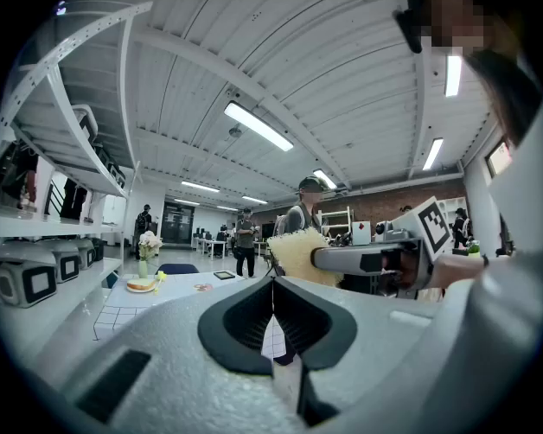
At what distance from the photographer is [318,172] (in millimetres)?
2815

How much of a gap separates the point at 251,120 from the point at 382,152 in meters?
2.901

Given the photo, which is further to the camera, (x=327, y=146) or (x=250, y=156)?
(x=250, y=156)

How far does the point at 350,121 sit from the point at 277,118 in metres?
1.240

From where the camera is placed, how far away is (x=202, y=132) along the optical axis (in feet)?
6.815

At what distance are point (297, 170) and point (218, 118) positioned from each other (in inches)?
93.69

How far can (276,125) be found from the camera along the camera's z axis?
1.970m

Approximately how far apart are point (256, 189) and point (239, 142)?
247.5 centimetres

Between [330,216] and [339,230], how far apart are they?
0.601 m

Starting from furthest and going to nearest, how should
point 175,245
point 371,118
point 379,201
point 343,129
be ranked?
1. point 175,245
2. point 379,201
3. point 343,129
4. point 371,118

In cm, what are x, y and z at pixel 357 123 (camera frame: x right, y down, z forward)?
(145.5, -157.9, 166.6)

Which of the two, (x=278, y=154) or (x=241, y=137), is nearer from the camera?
(x=241, y=137)

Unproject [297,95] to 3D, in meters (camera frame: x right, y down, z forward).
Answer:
(0.362, -1.670, 1.373)

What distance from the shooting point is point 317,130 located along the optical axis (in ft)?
6.574

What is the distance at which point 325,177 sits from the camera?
3.042m

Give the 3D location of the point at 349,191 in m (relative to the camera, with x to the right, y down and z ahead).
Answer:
(2.731, -0.880, 4.105)

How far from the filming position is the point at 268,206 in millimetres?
5322

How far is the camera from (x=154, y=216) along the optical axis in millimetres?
3893

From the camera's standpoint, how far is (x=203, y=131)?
6.746 ft

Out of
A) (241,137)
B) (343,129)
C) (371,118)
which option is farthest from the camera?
(241,137)

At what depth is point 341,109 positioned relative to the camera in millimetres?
1479

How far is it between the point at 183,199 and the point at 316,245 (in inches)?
218.71

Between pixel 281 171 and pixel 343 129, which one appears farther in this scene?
pixel 281 171
